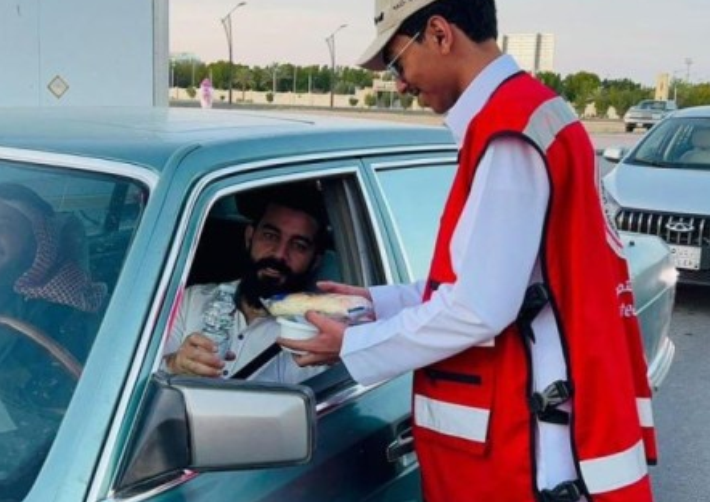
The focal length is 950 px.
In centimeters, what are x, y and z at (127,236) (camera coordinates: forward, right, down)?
(186, -45, -3)

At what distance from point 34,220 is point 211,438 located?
3.14ft

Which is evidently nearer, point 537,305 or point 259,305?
point 537,305

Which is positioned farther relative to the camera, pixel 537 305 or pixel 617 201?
pixel 617 201

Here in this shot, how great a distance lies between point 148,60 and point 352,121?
15.4 feet

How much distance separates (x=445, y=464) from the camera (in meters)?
1.94

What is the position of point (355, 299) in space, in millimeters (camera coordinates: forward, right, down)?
(2131, 2, 107)

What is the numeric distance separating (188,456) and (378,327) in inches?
19.0

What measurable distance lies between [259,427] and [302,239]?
106 centimetres

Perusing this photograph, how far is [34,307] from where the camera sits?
1991mm

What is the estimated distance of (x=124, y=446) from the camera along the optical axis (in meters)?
1.60

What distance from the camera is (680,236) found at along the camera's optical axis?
755cm

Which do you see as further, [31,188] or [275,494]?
[31,188]

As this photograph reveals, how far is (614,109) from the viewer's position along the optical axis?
62.6 meters

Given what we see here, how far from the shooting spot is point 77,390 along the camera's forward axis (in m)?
1.66

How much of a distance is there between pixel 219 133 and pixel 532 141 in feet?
2.51

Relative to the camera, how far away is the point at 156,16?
23.6 feet

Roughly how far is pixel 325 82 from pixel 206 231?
2759 inches

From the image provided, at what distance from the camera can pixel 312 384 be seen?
2.23 m

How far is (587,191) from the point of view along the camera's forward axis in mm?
1863

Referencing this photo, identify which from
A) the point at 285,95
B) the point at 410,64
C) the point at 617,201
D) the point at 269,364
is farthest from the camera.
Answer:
the point at 285,95

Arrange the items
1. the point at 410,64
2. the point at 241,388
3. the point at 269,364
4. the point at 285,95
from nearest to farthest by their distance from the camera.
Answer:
the point at 241,388 → the point at 410,64 → the point at 269,364 → the point at 285,95

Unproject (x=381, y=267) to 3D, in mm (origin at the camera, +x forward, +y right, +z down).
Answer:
(2541, 71, 43)
